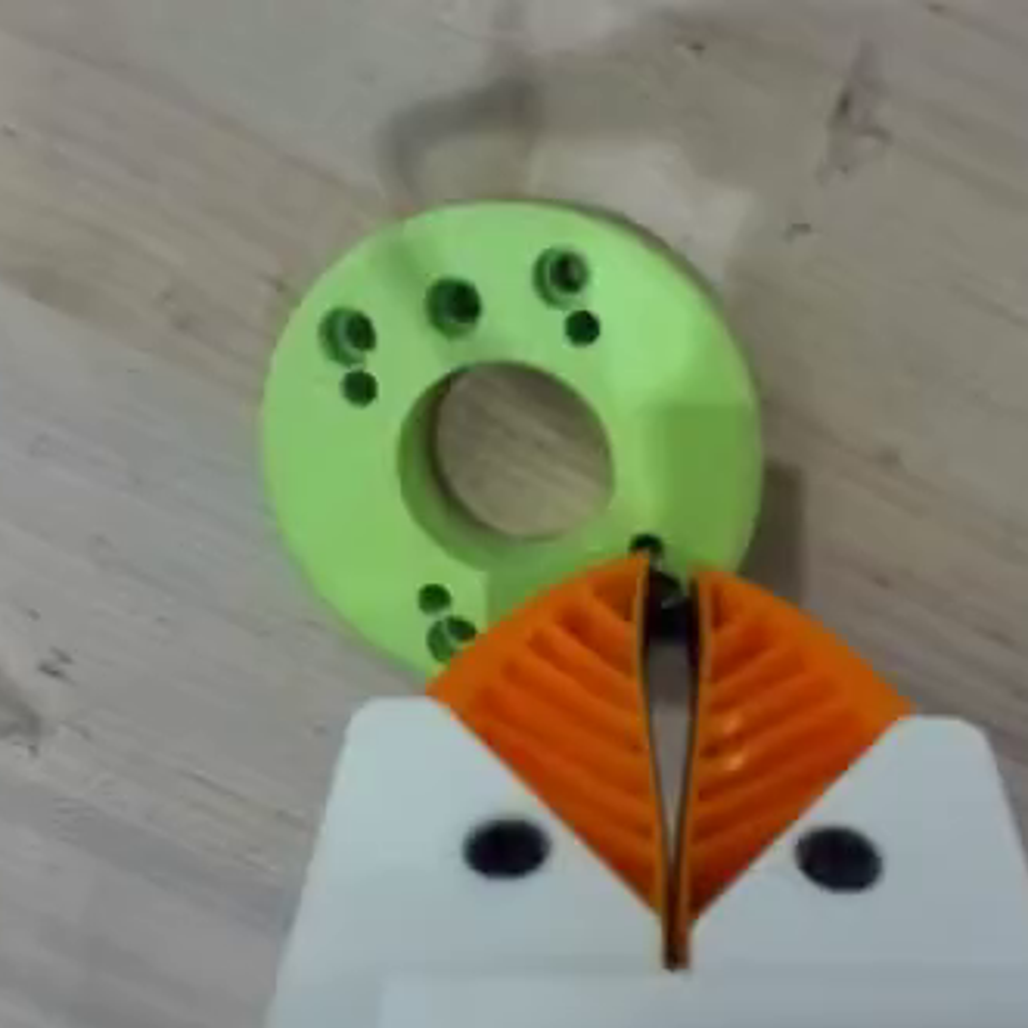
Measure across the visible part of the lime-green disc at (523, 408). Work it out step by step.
Real size ≈ 8.7 cm
Endpoints: (273, 496), (730, 337)
Apparent size = √((730 − 273)² + (496 − 337)²) = 484 px
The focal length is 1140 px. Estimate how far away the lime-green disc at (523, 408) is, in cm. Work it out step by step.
Depth = focal length × real size / apparent size = 1140 × 8.7 / 484 = 20.5 cm
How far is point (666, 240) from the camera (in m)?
0.21
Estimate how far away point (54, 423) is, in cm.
22.5
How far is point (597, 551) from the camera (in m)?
0.21
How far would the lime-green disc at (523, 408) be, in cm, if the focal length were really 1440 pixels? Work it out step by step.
Depth = focal length × real size / apparent size = 1440 × 8.7 / 484 = 25.9 cm
